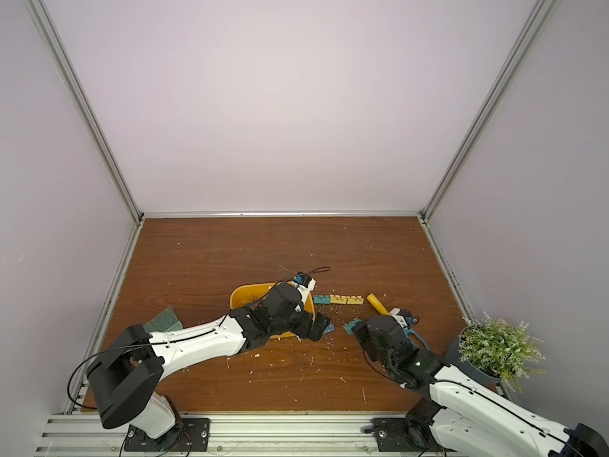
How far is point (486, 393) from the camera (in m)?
0.508
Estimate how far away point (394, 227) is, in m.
1.215
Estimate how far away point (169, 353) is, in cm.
46.7
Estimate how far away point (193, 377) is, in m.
0.837
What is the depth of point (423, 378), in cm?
56.6
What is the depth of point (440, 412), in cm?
64.5
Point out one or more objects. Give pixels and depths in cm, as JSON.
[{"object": "small potted green plant", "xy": [521, 349], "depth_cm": 68.4}]
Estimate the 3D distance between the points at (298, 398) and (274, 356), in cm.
12.8
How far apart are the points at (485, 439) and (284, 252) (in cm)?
73.6
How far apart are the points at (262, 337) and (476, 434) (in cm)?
42.9
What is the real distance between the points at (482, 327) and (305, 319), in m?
0.450
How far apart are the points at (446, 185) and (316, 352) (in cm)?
78.0
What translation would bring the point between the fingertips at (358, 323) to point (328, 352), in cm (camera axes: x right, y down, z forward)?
-7.9, 9.2, 2.7
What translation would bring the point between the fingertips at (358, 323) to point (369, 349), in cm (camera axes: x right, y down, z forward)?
-1.2, 3.0, -12.3
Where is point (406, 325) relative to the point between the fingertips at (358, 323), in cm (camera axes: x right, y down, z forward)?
9.2, -1.9, -9.3
